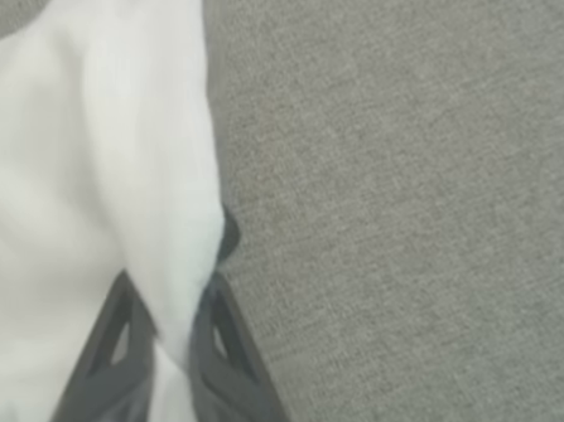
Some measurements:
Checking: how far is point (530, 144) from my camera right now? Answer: 7.5 inches
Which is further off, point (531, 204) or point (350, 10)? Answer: point (350, 10)
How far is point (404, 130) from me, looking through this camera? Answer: 7.5 inches
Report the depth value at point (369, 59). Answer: 8.0 inches
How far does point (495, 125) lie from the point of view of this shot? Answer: 7.6 inches
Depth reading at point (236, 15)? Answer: 8.3 inches
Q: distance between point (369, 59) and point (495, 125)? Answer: 1.6 inches
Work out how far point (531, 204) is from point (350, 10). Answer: 3.3 inches
